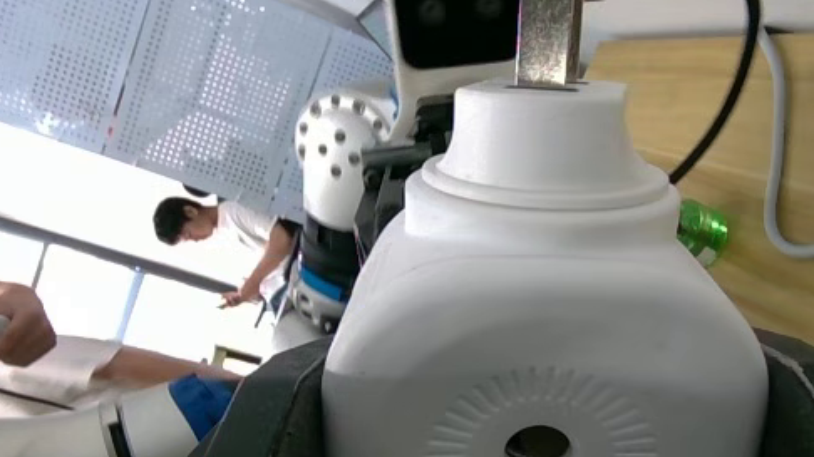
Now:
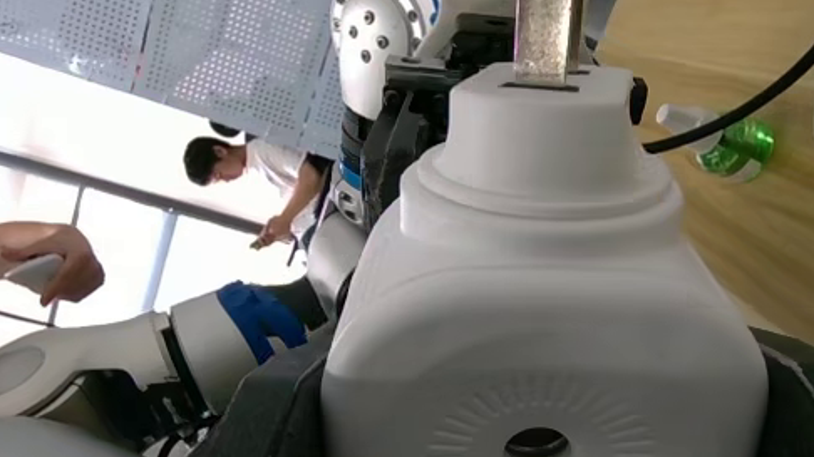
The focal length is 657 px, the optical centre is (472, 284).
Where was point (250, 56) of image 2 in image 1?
[224, 121]
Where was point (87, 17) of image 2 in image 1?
[62, 80]
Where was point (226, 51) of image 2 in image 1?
[200, 116]
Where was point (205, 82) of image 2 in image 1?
[177, 146]
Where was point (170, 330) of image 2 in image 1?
[117, 425]
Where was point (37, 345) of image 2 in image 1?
out of view
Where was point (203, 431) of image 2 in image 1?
out of view
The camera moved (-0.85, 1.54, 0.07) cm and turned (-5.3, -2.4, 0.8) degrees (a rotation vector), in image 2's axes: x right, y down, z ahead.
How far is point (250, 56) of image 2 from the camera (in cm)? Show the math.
Match in image 1: (224, 121)
Lens distortion: small
Corrected for the turn = (224, 121) rotated by (5.3, 2.4, -0.8) degrees = (246, 61)
Shift in y = 61 - 56 = 5 px, too small to triangulate
Depth by eye ≈ 133.2 cm
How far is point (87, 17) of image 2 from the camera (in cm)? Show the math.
Match in image 1: (62, 80)
Lens distortion: too large to triangulate
Depth by eye ≈ 121.7 cm
